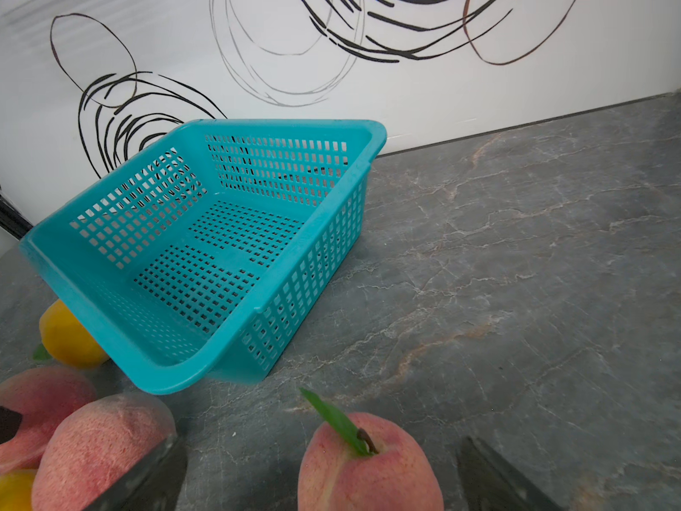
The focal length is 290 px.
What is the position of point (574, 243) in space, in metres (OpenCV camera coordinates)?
(0.204, -0.010, 0.265)

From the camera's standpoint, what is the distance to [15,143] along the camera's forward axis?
0.495m

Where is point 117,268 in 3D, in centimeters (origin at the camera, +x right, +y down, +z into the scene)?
(-30.2, 1.7, 36.7)

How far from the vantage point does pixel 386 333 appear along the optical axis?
24.9cm

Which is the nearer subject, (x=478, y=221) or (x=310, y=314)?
(x=310, y=314)

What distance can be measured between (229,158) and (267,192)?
0.078 meters

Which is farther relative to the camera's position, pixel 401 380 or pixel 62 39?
pixel 62 39

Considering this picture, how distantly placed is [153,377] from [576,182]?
400mm

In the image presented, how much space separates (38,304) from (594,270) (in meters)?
0.673

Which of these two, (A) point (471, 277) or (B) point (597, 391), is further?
(A) point (471, 277)

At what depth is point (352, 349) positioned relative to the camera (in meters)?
0.246

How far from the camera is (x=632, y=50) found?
1.219 ft

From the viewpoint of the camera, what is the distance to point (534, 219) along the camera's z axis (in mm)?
291

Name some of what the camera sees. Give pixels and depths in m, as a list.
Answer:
- plain yellow toy peach (69,337): 0.259 m
- stemmed pink peach (369,464): 0.136 m

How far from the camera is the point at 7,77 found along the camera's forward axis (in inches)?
16.61

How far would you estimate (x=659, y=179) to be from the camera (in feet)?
0.946

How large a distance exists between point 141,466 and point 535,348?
24.2cm

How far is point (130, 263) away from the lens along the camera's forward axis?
14.92 inches
